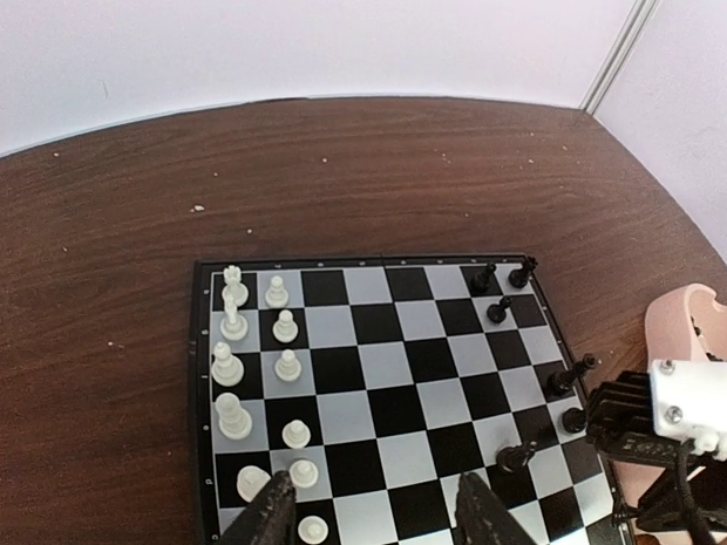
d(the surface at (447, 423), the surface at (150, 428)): 0.188 m
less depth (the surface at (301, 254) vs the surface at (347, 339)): the surface at (347, 339)
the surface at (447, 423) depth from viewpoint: 0.232 m
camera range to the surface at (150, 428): 0.209 m
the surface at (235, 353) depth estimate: 0.235 m
